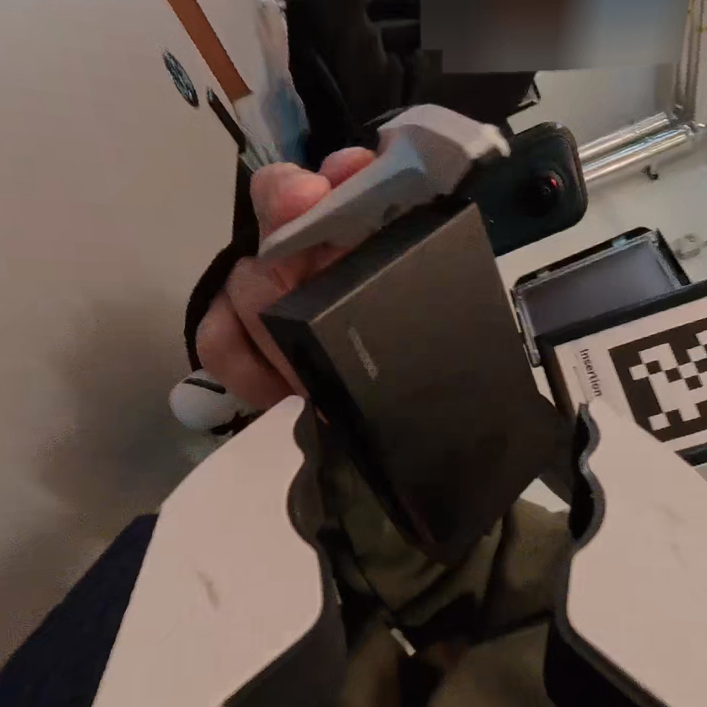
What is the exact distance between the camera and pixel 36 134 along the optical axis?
0.273 m

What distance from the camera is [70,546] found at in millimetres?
190

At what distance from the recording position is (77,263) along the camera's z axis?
0.849 feet

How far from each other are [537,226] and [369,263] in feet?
0.502

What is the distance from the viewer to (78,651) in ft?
0.228

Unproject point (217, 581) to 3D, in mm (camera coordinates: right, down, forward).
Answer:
(-19, 33, 77)

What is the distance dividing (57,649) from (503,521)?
400mm

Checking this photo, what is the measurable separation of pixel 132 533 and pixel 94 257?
208 mm

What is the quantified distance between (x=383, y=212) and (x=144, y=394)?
0.153 meters

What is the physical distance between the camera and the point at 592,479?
88 millimetres

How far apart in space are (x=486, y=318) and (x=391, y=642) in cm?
32.3

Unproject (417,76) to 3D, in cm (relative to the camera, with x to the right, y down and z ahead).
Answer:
(11.5, -42.0, 93.7)

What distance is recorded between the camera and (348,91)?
36.55 inches

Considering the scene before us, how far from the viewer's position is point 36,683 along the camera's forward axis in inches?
2.60

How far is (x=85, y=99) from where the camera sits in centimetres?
32.3

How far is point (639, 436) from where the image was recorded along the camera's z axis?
0.325 ft

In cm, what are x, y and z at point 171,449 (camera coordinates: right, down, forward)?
(-7.7, 4.6, 25.7)
